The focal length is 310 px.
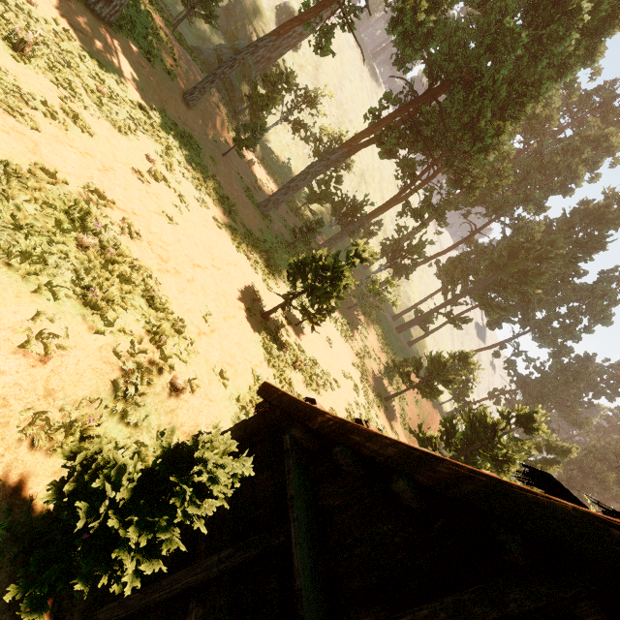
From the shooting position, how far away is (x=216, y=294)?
11.5 m

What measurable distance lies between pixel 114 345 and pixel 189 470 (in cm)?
327

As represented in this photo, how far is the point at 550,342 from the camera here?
44.0 m

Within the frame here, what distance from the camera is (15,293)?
5.04 meters

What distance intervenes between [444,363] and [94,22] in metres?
30.4

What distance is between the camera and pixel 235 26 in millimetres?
35094

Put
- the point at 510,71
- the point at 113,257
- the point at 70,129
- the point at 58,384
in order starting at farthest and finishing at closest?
1. the point at 510,71
2. the point at 70,129
3. the point at 113,257
4. the point at 58,384

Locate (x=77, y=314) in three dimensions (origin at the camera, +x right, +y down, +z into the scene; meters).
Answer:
(-4.31, 0.08, 5.73)

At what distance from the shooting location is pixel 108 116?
11.4 meters

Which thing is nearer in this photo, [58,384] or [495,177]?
[58,384]

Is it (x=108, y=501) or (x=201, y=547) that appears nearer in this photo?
(x=108, y=501)

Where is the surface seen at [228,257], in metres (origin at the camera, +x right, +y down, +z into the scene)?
(-4.12, -2.66, 15.61)

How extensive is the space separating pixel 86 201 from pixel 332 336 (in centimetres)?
1921

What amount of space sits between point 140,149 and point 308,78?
4725cm

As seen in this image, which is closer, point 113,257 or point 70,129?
point 113,257

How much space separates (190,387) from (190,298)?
304 cm

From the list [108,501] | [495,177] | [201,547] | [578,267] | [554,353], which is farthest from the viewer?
[554,353]

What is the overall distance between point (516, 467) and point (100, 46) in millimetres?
26997

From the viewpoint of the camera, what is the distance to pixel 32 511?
461cm

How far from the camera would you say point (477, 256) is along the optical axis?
38062 mm

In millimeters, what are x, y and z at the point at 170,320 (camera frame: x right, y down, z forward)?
(-3573, 261, 7969)

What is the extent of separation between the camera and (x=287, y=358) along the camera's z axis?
14.9 meters

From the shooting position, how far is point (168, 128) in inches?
622
